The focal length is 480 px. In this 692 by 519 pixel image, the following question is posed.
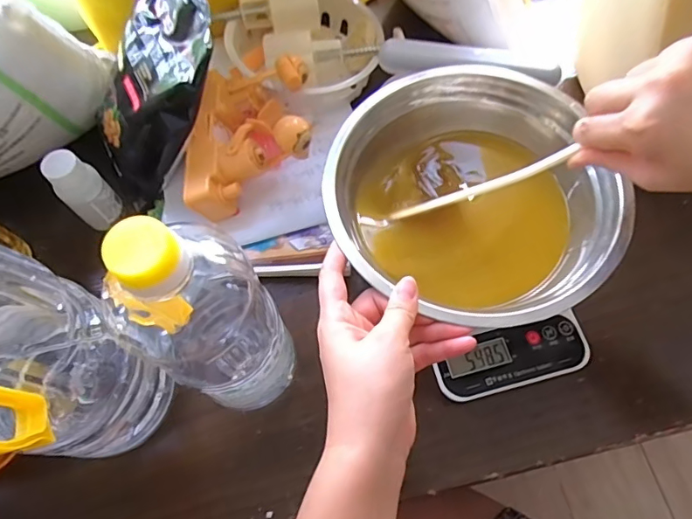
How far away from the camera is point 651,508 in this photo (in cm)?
74.1

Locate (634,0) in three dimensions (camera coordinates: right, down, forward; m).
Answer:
(0.230, -0.206, 0.381)

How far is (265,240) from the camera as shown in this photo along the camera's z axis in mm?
469

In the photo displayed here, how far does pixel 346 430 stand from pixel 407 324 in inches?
3.02

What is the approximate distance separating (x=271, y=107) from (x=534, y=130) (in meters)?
0.25

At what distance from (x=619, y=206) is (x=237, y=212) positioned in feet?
1.10

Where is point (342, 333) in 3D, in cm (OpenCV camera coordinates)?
(-0.2, 4.8, 31.3)

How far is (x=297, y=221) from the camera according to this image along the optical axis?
47.6cm

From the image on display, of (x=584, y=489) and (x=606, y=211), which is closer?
(x=606, y=211)

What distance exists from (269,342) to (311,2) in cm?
37.9

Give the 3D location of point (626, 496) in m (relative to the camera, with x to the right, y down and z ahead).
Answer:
(0.438, 0.370, 0.747)

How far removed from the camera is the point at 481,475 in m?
0.40

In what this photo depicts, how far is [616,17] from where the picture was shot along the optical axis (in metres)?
0.42

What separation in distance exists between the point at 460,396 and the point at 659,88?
0.860ft

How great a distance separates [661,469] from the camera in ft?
2.48

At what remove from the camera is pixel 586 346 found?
0.41 meters

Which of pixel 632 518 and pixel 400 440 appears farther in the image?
pixel 632 518

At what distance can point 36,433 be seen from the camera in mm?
300

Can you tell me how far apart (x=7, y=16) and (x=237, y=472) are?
431 mm

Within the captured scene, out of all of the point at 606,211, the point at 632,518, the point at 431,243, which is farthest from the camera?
the point at 632,518

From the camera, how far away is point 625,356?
43.5 centimetres

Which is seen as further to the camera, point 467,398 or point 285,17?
point 285,17

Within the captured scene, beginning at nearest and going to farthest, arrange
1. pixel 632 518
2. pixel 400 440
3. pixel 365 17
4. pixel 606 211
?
pixel 400 440 < pixel 606 211 < pixel 365 17 < pixel 632 518
